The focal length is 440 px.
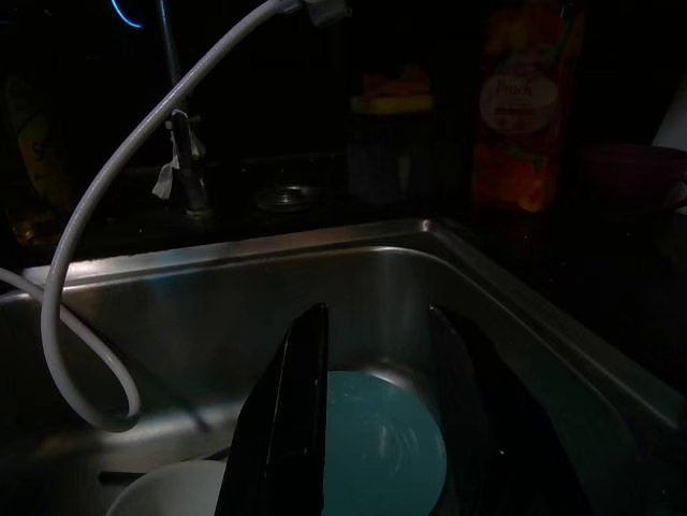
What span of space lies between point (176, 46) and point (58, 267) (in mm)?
240

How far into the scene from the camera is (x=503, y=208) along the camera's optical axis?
0.484 m

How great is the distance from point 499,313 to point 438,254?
0.112 metres

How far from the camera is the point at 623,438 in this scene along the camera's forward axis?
0.808 feet

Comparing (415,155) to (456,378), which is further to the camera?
(415,155)

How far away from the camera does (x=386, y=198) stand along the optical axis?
526 mm

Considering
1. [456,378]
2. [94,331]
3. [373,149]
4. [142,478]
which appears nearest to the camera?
[456,378]

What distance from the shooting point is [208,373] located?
486 millimetres

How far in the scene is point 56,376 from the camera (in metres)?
0.306

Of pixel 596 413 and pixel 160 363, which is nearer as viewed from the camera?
pixel 596 413

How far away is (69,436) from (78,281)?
17.2cm

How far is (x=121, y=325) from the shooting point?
442 millimetres

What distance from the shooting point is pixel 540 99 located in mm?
427

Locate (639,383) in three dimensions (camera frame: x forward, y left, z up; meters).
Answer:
(0.252, -0.171, -0.077)

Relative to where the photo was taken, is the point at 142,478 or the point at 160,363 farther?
the point at 160,363

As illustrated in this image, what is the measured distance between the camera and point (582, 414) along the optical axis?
0.277 m

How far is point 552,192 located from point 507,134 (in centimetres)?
8.0

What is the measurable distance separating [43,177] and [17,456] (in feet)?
0.897

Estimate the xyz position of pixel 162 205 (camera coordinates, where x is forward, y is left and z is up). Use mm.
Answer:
(527, 215, 53)

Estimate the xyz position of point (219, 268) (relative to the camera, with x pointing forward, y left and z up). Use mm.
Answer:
(453, 126, -19)

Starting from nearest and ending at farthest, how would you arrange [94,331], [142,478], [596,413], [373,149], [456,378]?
[456,378] → [596,413] → [142,478] → [94,331] → [373,149]

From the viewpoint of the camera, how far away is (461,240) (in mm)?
462

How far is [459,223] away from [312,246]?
0.162 m
